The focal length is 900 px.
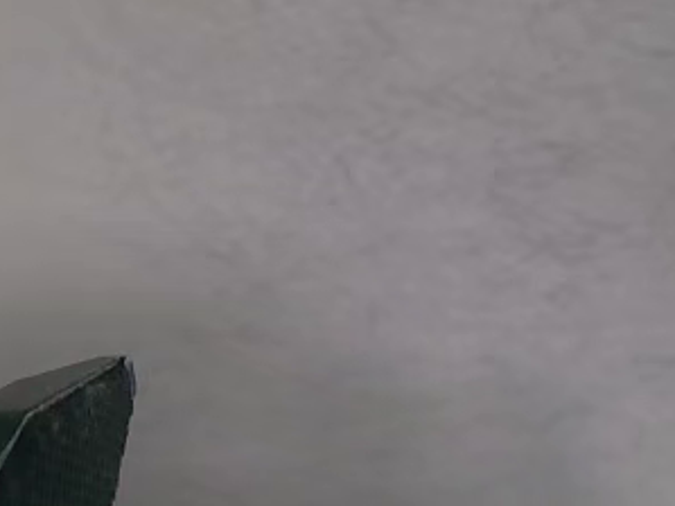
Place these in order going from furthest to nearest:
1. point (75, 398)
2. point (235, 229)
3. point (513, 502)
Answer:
point (235, 229)
point (513, 502)
point (75, 398)

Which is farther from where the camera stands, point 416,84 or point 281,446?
point 416,84

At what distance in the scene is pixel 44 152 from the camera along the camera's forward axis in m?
0.21

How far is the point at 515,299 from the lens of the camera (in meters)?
0.18

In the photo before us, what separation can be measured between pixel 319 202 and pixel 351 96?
1.31 inches

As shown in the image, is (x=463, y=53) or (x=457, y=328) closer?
(x=457, y=328)

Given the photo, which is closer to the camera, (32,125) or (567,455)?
(567,455)

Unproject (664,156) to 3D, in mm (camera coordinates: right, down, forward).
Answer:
(75, -22, 203)

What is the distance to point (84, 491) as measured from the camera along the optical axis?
87 millimetres

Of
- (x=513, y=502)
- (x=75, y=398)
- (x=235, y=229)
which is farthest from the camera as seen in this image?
(x=235, y=229)

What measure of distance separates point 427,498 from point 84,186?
0.352ft

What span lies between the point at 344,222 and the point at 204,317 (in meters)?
0.04

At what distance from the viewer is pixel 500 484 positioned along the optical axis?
0.16m

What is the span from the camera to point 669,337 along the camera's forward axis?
6.93 inches

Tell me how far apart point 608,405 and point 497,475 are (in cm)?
2.6

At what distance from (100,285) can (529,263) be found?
0.09 metres

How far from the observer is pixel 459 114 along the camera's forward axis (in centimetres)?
21.4

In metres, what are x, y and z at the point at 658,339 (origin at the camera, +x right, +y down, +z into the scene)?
(0.064, 0.017, 0.176)

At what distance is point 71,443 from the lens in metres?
0.08

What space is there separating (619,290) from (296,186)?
0.243 ft

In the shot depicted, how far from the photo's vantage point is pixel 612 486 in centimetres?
15.8

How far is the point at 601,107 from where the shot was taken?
21.3 centimetres

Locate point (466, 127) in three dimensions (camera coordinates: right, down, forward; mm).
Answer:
(30, -29, 212)
